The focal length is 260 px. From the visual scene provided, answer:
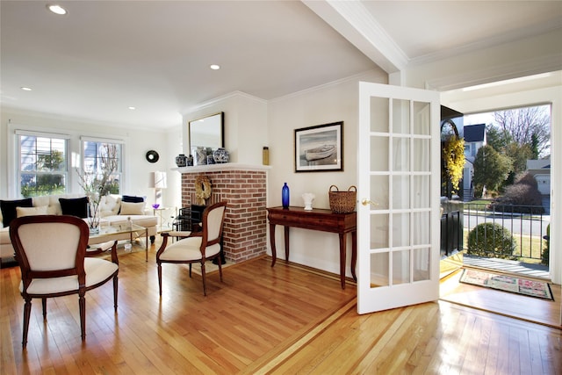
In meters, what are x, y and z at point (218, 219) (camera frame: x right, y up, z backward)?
(-0.71, -0.36, -2.94)

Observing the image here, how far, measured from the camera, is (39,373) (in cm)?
161

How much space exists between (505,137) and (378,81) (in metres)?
2.47

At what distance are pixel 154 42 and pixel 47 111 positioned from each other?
12.8 feet

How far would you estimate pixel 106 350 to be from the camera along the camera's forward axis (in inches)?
72.3

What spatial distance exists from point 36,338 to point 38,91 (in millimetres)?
3490

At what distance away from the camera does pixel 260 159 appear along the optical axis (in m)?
4.10

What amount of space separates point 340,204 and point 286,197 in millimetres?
852

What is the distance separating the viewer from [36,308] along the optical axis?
245cm

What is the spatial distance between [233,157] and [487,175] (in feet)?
13.0

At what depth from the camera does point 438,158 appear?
2.52 metres

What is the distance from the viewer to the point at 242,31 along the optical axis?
222 cm

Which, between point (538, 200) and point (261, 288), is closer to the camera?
point (261, 288)

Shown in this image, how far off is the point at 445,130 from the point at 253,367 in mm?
3575

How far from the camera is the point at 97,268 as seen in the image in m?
2.22

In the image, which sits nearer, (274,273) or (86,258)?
(86,258)

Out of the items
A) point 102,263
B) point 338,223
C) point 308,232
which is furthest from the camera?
point 308,232

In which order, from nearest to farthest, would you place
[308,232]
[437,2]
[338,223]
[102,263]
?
[437,2] < [102,263] < [338,223] < [308,232]

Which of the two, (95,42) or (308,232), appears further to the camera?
(308,232)

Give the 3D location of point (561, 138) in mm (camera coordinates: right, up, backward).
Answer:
(3112, 545, -2873)

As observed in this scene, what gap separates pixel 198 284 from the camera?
298cm

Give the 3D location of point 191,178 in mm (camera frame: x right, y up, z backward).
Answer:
(-1539, 152, -4473)

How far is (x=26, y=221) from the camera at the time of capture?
1.80 metres
